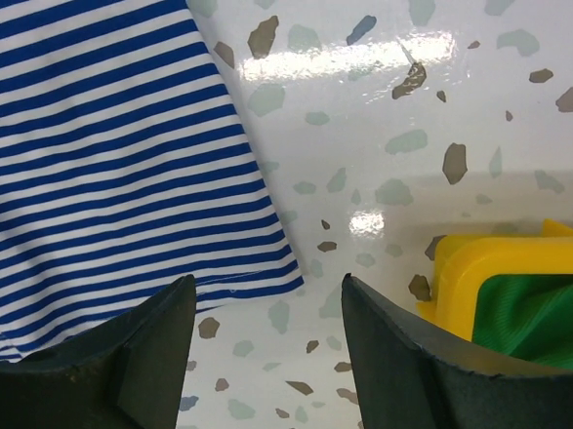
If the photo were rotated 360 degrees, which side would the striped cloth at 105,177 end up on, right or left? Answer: left
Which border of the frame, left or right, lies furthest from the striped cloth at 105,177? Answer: right
